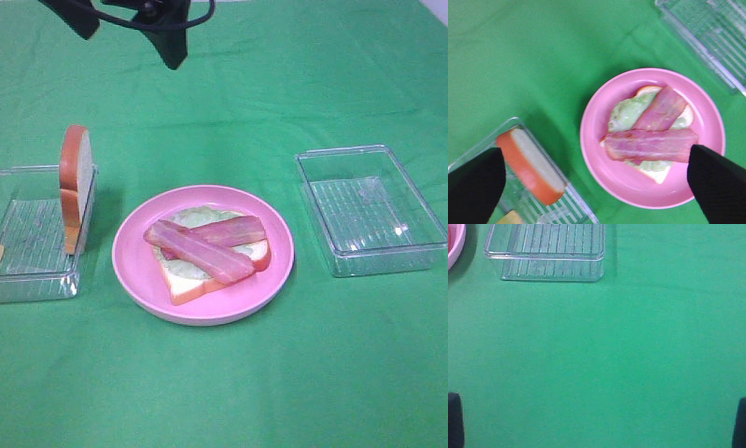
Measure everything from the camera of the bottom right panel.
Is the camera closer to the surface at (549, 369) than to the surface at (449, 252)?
yes
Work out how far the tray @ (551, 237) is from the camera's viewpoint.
roughly 47.0 cm
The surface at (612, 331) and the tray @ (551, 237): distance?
roughly 16.5 cm
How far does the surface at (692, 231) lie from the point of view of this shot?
roughly 47.7 cm
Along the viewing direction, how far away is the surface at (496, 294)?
roughly 41.7 cm
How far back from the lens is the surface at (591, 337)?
roughly 38.5 cm
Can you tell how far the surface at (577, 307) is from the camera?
roughly 40.7 cm
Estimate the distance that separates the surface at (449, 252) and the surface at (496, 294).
roughly 9.0 cm
